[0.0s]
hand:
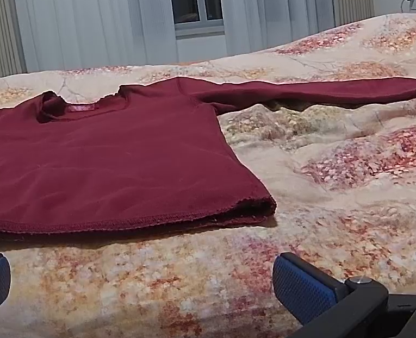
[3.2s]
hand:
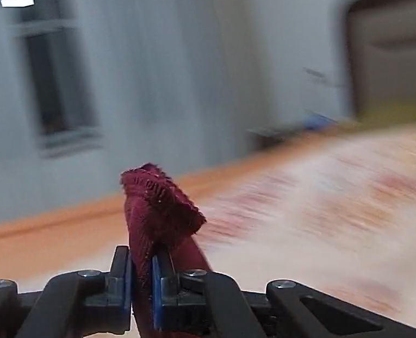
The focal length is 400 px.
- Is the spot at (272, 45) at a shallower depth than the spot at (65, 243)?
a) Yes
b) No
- b) No
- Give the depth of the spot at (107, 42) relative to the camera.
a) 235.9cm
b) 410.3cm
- a) 235.9cm
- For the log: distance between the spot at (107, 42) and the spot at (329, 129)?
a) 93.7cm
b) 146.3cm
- b) 146.3cm
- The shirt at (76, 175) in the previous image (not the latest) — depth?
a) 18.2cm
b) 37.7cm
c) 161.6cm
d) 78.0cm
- b) 37.7cm
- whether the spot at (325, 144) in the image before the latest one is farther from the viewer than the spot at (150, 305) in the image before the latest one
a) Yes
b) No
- a) Yes
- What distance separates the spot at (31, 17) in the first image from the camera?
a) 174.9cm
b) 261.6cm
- b) 261.6cm
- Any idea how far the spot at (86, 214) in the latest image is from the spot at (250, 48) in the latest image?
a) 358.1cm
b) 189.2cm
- b) 189.2cm
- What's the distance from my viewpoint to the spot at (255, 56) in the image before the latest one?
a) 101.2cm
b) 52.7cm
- a) 101.2cm
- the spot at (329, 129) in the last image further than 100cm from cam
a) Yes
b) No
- a) Yes
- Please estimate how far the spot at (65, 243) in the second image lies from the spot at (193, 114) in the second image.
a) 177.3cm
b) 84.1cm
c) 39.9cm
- a) 177.3cm
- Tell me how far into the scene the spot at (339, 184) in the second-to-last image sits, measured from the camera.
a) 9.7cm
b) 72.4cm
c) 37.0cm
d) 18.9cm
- c) 37.0cm
